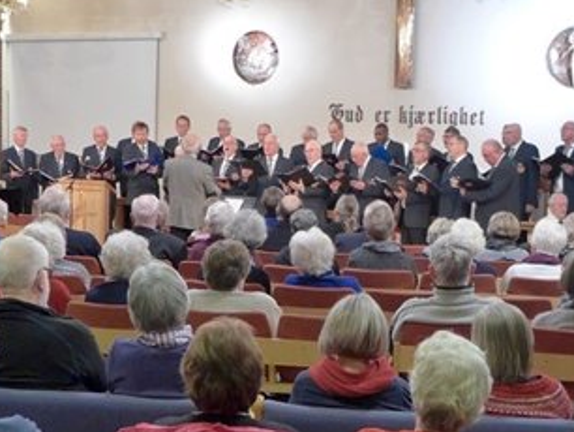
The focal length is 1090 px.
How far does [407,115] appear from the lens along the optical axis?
489 inches

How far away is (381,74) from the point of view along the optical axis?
12.6 m

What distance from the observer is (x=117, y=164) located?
1205 cm

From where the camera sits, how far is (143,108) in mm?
13826

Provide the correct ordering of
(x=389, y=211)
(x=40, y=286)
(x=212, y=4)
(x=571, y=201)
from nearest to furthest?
(x=40, y=286) < (x=389, y=211) < (x=571, y=201) < (x=212, y=4)

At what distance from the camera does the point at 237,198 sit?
11480mm

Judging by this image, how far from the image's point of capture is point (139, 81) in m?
13.9

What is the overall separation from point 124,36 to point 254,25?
5.88ft

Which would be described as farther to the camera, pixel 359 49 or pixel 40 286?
pixel 359 49

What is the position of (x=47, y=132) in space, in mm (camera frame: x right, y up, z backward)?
(-3121, 1081, -14493)

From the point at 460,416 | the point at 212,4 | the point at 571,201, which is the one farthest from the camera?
the point at 212,4

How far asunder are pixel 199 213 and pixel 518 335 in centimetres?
830

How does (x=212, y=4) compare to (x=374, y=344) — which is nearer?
(x=374, y=344)

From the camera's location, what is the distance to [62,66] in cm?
1435

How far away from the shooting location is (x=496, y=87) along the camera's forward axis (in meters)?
12.0

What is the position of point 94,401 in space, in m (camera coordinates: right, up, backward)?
(-0.57, -0.54, -3.20)

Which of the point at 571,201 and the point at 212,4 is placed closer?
the point at 571,201

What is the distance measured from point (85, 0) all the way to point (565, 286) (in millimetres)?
11046

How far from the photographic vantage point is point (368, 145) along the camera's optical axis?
37.9 ft

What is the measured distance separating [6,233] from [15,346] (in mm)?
4589

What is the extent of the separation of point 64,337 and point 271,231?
18.8ft

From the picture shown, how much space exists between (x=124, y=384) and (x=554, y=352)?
1.68m

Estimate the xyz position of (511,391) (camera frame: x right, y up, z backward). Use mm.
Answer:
(654, -511, -3120)
